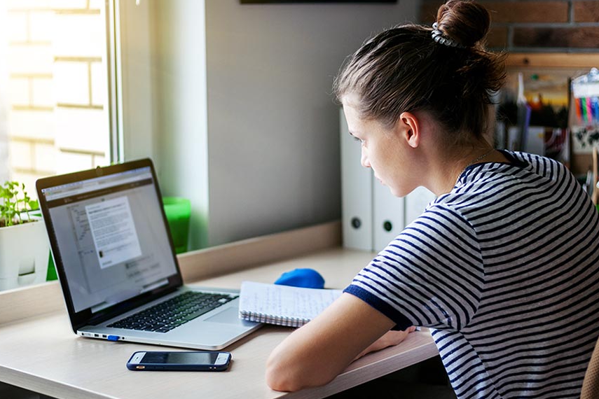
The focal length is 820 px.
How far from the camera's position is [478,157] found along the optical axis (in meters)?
1.27

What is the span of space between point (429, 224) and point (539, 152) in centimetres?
129

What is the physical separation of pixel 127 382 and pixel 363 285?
399 millimetres

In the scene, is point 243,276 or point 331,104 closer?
point 243,276

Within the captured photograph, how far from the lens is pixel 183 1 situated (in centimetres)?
200

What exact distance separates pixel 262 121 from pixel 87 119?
1.53ft

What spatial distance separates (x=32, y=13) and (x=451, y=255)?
116 cm

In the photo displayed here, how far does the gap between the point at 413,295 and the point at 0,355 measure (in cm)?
73

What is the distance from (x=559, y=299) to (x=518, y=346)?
0.09 meters

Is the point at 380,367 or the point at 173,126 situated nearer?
the point at 380,367

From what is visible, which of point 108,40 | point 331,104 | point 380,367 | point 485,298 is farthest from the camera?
point 331,104

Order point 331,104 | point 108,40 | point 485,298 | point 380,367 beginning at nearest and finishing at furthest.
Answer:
1. point 485,298
2. point 380,367
3. point 108,40
4. point 331,104

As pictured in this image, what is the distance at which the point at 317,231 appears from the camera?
2.25 metres

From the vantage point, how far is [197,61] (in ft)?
6.58

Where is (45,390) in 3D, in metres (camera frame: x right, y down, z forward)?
(-0.39, 0.30, 1.27)

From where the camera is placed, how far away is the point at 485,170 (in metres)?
1.20

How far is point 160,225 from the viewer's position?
5.77ft

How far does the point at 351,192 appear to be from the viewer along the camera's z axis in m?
2.26

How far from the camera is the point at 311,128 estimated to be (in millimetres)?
2304

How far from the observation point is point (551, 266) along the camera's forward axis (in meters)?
1.14

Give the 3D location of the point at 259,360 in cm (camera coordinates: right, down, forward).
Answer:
(-7, 26, 134)

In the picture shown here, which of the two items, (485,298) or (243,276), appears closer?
(485,298)

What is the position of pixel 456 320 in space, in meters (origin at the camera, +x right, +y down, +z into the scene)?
(0.22, 0.17, 1.12)
